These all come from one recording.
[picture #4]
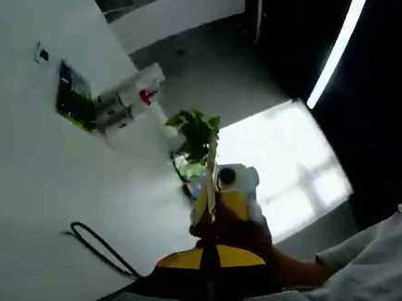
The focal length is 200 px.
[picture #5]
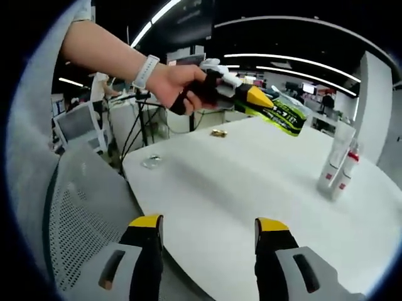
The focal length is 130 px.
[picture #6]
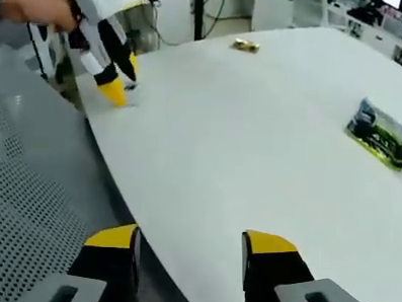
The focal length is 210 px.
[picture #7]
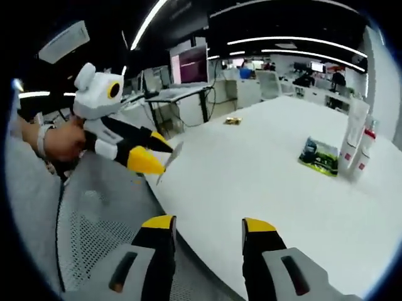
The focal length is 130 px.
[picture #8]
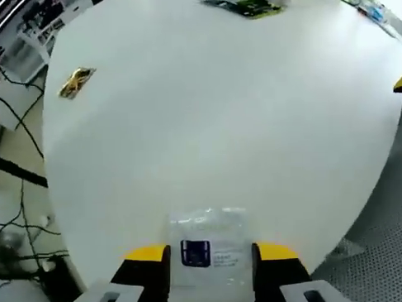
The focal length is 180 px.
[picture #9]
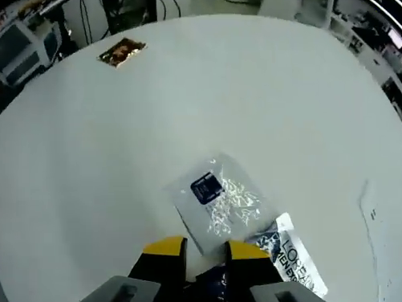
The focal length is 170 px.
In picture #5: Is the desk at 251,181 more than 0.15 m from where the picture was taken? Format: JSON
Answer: {"value": true}
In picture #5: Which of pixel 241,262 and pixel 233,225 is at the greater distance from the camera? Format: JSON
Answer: {"value": "pixel 233,225"}
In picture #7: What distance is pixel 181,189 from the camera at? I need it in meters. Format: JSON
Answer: {"value_m": 0.27}
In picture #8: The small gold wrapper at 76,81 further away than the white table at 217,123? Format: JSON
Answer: {"value": true}
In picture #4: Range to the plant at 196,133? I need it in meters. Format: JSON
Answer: {"value_m": 1.27}
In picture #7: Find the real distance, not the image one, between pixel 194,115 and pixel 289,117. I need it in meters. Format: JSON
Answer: {"value_m": 1.71}
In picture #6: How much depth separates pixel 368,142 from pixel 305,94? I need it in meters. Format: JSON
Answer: {"value_m": 0.08}
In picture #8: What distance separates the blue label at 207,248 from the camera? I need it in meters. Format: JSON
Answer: {"value_m": 0.12}
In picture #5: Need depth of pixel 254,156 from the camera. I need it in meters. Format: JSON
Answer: {"value_m": 0.39}
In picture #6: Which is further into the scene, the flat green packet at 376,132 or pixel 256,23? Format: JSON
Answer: {"value": "pixel 256,23"}
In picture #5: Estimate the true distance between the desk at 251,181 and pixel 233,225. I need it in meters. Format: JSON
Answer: {"value_m": 0.13}
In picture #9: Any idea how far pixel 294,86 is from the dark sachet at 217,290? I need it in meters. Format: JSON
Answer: {"value_m": 0.26}
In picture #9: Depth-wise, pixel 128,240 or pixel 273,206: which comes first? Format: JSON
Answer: {"value": "pixel 128,240"}
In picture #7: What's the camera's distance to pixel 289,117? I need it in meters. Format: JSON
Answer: {"value_m": 0.51}
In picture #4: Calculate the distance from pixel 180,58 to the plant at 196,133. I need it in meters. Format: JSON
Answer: {"value_m": 2.60}
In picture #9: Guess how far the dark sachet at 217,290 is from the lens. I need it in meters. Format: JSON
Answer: {"value_m": 0.10}
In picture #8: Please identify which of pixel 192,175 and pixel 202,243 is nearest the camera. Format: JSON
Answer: {"value": "pixel 202,243"}
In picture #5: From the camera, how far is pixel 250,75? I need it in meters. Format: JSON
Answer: {"value_m": 4.99}
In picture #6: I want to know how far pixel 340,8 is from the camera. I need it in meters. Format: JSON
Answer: {"value_m": 1.93}
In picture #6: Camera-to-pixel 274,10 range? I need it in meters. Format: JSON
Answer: {"value_m": 2.14}
